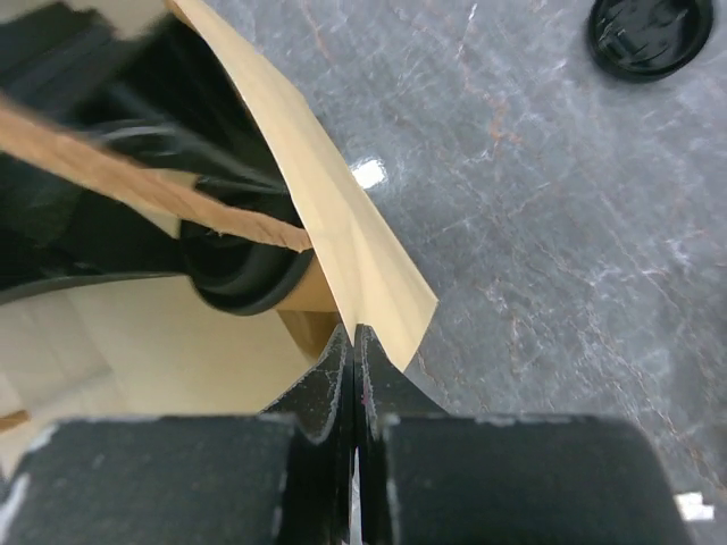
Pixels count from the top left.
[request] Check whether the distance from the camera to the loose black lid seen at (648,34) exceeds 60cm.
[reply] no
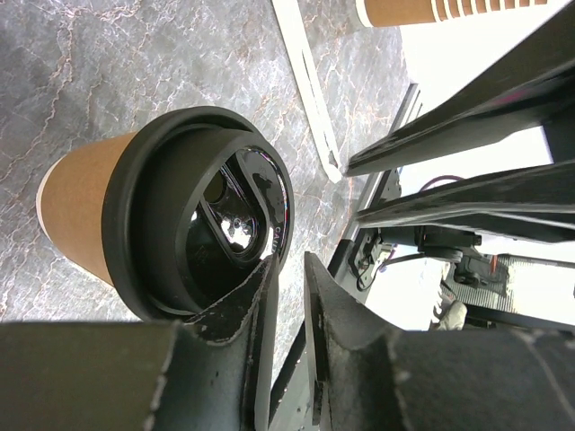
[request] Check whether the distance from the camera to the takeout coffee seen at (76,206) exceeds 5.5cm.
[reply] yes
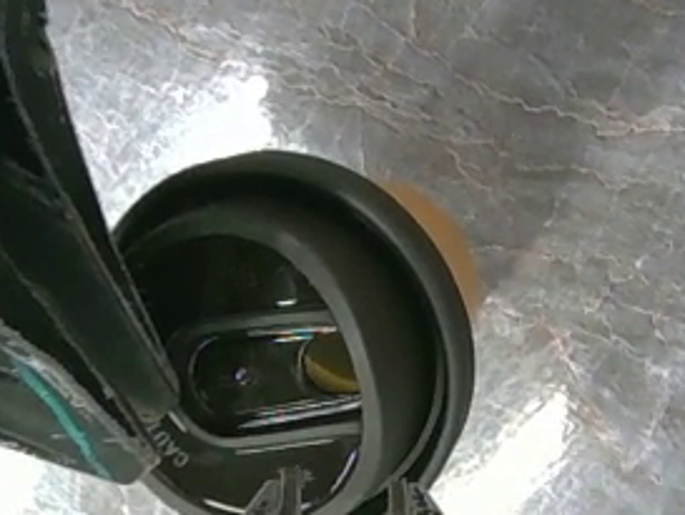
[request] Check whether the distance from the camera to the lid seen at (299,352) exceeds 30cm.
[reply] no
